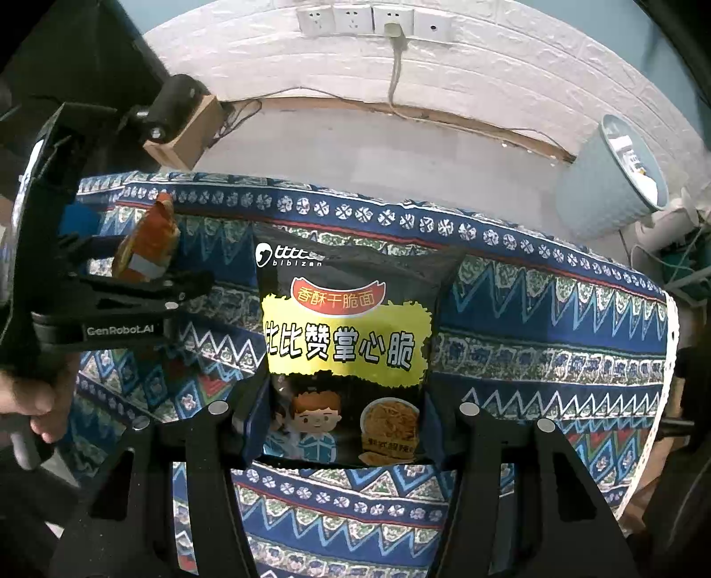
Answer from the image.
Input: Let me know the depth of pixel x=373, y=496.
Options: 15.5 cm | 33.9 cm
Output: 15.5 cm
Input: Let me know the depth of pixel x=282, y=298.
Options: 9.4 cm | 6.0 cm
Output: 9.4 cm
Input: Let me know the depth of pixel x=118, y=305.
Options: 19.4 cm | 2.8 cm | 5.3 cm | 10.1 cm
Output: 10.1 cm
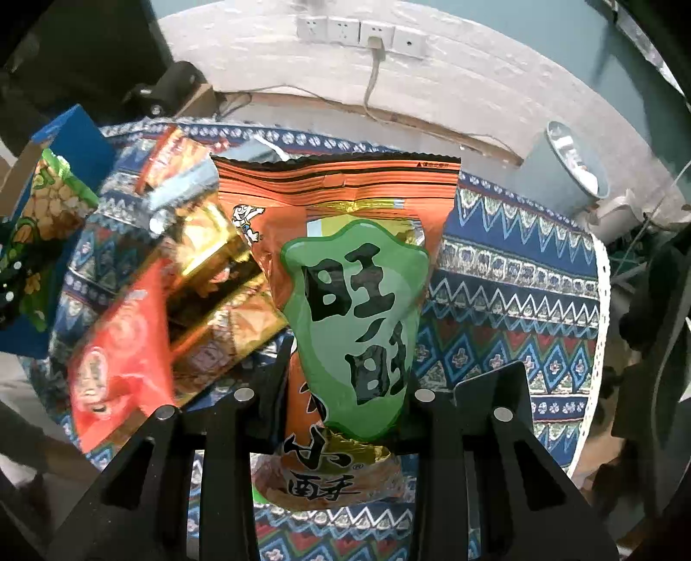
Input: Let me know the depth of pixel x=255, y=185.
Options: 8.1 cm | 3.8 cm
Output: 8.1 cm
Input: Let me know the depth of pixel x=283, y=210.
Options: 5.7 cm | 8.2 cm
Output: 8.2 cm
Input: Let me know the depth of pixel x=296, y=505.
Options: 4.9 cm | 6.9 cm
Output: 6.9 cm
